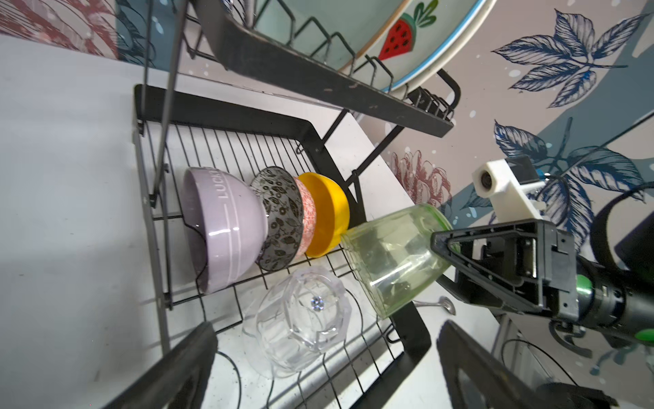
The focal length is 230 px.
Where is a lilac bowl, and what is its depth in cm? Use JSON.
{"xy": [223, 209], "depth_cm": 18.9}
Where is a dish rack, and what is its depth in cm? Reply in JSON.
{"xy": [244, 139], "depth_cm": 42.3}
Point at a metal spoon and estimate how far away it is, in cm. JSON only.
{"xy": [444, 303], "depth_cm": 47.8}
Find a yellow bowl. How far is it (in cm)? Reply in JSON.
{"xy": [332, 209], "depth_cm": 28.4}
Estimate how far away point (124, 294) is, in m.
0.219
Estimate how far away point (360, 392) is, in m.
0.282
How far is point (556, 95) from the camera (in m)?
0.481
